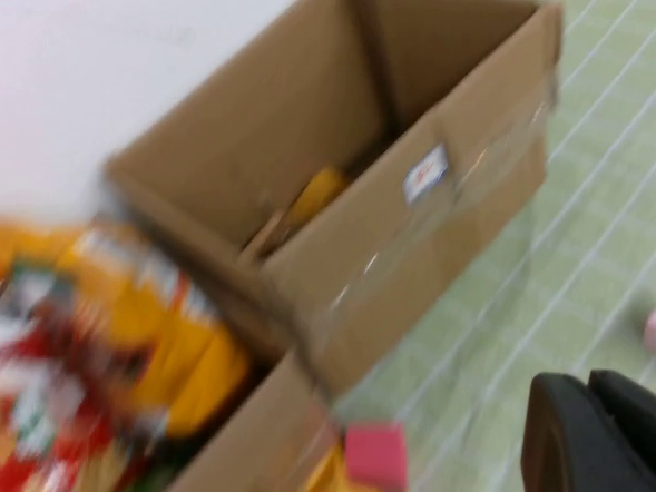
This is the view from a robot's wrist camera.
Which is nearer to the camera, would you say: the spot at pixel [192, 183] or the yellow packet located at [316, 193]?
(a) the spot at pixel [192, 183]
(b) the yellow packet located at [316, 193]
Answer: a
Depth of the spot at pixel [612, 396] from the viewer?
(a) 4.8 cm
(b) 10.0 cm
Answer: b
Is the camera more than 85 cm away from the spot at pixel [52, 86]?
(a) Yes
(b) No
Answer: b
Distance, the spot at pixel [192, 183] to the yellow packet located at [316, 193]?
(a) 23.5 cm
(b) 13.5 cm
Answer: b
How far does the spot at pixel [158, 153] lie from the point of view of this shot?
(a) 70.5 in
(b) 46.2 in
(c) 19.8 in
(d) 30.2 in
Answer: c
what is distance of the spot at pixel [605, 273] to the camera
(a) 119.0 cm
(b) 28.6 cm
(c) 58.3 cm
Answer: c
